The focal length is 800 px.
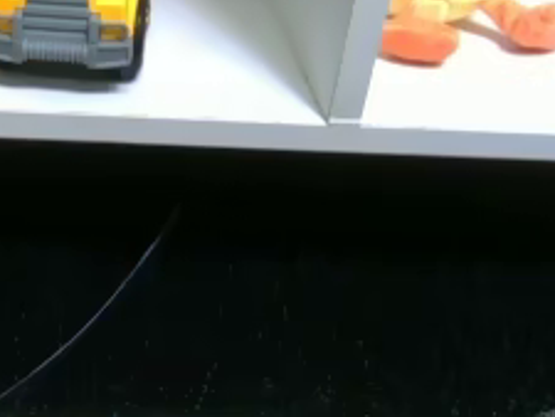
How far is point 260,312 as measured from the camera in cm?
35.9

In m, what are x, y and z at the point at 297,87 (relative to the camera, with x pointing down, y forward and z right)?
(-0.048, 0.329, 0.006)

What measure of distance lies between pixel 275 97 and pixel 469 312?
140 mm

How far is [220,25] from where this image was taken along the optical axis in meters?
0.377

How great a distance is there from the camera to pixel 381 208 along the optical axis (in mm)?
451

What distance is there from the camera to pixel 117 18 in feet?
0.952

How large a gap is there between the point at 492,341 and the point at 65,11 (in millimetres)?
226

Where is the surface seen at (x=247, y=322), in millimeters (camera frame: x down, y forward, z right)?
(49, 351, -14)

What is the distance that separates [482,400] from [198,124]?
6.16 inches

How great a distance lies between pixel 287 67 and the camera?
34.5cm

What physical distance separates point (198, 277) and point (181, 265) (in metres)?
0.011

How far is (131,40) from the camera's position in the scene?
294 mm

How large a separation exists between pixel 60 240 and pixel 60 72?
0.101 m

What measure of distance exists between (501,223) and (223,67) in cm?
19.2

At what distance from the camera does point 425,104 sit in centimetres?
32.7

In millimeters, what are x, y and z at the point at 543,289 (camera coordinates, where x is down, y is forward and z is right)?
(38, 410, 120)

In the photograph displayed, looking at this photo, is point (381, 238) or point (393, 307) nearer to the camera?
point (393, 307)

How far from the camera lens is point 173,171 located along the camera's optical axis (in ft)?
1.469

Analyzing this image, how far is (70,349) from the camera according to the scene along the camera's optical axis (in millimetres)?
317
